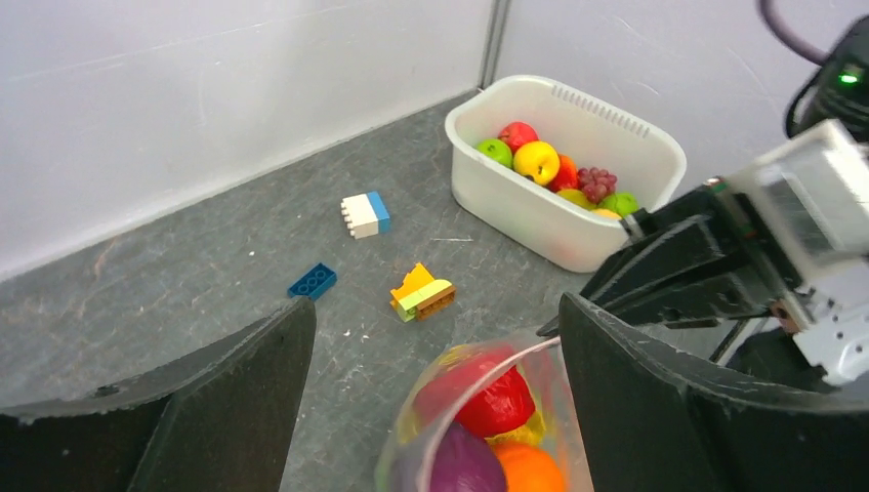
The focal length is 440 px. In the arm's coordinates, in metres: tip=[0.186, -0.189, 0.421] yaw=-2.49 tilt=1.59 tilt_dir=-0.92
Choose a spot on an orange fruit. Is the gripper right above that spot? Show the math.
Orange fruit: at (532, 472)
Where the gripper would land: below the picture
Error right in the picture ≈ 0.089 m
Error up in the picture ≈ 0.003 m
Picture right, in the arm's axes = (cos(yaw), sin(yaw)) = (cos(-2.49), sin(-2.49)) = (-0.795, -0.606)
Picture up, in the arm's axes = (-sin(yaw), cos(yaw)) = (0.606, -0.795)
Move = error right × picture right + error up × picture up = 0.089 × (-0.795, -0.606) + 0.003 × (0.606, -0.795) = (-0.069, -0.056) m
Goal = tip + move = (0.186, -0.189) + (-0.069, -0.056) = (0.117, -0.245) m
Distance to move = √((-0.069)² + (-0.056)²) = 0.089 m
Lined up (within 0.02 m)? 0.089 ≥ 0.02, so no
